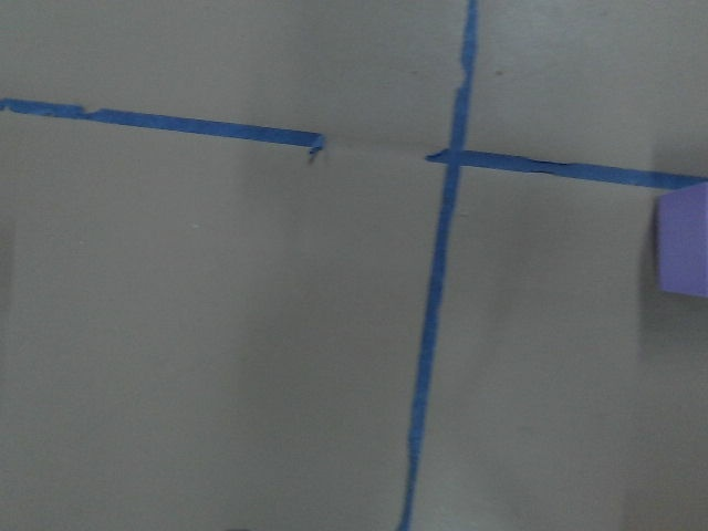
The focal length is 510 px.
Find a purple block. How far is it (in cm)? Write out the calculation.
Pixel: (682, 207)
Opposite edges: (683, 188), (683, 293)
Apparent span = 293 - 188 = 105 px
Actual span ≈ 5.9 cm
Distance = focal length · actual span / apparent span = 510 · 5.9 / 105 = 28.7 cm
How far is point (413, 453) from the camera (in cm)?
34.6
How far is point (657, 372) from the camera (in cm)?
32.6
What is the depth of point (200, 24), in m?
0.363
